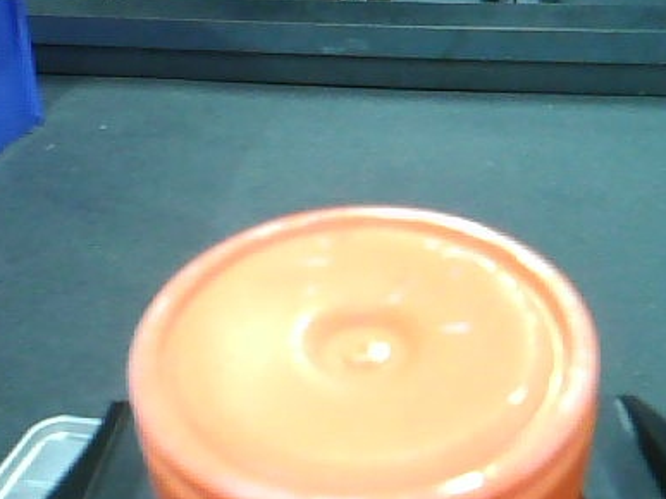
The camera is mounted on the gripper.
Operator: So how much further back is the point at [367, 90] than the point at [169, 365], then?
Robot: approximately 965 mm
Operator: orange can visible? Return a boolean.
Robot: true
